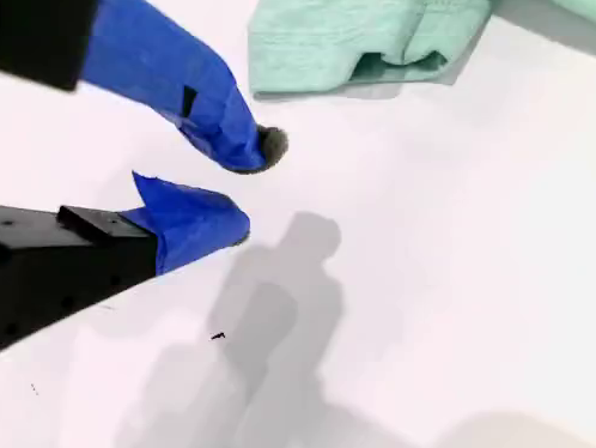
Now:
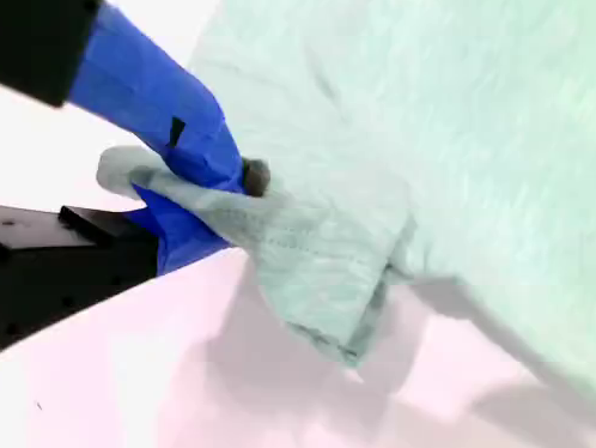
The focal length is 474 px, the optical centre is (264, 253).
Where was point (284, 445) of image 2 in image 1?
[205, 267]
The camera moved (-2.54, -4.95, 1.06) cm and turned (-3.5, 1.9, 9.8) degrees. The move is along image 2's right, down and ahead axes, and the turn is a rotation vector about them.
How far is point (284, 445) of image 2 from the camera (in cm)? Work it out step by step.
In image 1: (205, 267)
Lens distortion: small
Corrected for the turn = (205, 267) rotated by (3.5, -1.9, -9.8) degrees = (190, 249)
Disparity in y = 249 − 445 = -196 px
Pixels from centre = 249 − 253 = -4 px
Depth = (focal length × move down − pixels from centre × move ahead) / disparity = (474 × (-4.95) − (-4) × 1.06) / (-196) = (-2346.3 − (-4.24)) / (-196) = -2342.06 / (-196) = 11.9 cm
